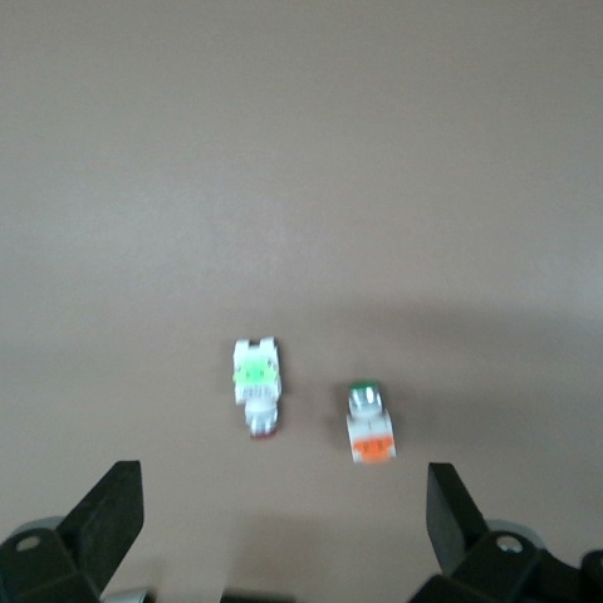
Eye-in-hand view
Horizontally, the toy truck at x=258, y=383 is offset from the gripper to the left.
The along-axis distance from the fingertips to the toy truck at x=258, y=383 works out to 25 centimetres.
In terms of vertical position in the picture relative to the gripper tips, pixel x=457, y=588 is further down.
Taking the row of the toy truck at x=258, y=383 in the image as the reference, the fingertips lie below it.
